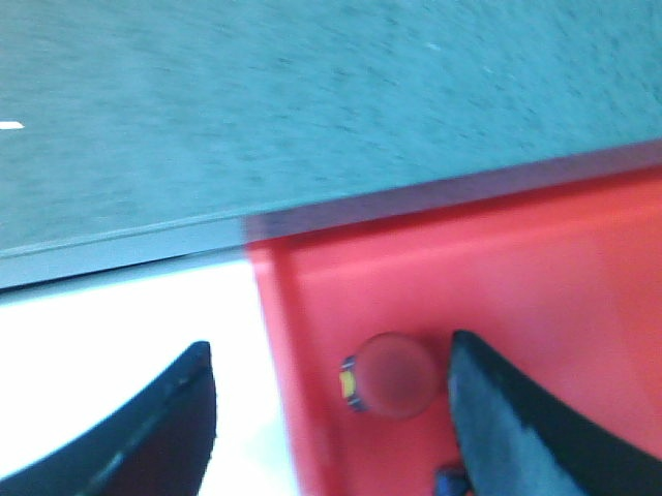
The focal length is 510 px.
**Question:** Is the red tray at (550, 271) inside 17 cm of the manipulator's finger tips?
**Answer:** no

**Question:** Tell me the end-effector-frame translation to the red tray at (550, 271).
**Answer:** right by 13.3 cm / down by 5.6 cm / forward by 18.0 cm

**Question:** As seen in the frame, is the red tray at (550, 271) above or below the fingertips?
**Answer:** above

